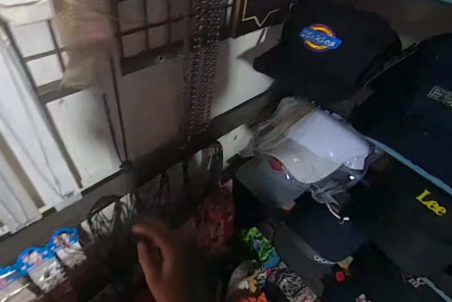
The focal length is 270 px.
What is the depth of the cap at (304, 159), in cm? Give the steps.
Endpoints: (339, 115), (264, 204)
Real span ≈ 23.4 cm
Span in the image = sqrt((339 - 264)^2 + (204 - 115)^2) = 116 px
Distance = focal length * real span / span in the image = 270 * 23.4 / 116 = 54.5 cm
